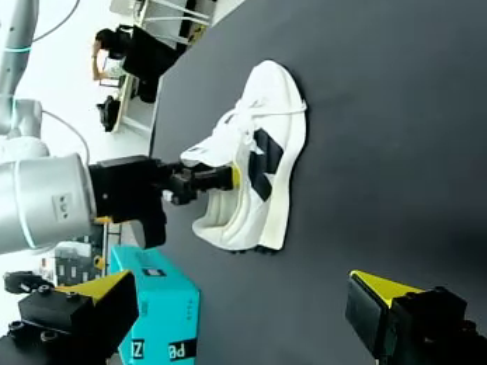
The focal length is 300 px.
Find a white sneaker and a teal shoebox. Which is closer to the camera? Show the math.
White sneaker: at (256, 136), depth: about 40.1 cm
Teal shoebox: at (156, 350), depth: about 55.9 cm
Comparison: 40.1 < 55.9
Answer: white sneaker
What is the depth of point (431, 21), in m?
0.251
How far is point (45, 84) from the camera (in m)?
2.749
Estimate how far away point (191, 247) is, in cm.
69.8
